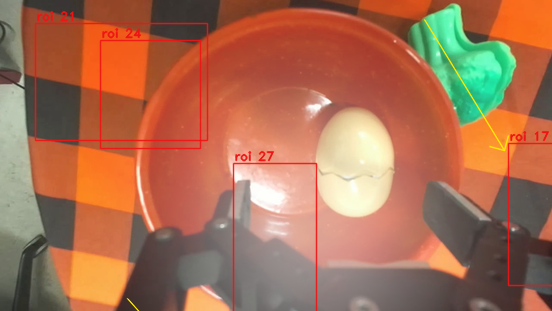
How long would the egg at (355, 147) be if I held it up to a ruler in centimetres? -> 6.2
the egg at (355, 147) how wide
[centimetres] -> 4.3
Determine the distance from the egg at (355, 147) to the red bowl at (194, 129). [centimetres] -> 9.1
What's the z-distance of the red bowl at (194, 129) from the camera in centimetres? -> 18.3
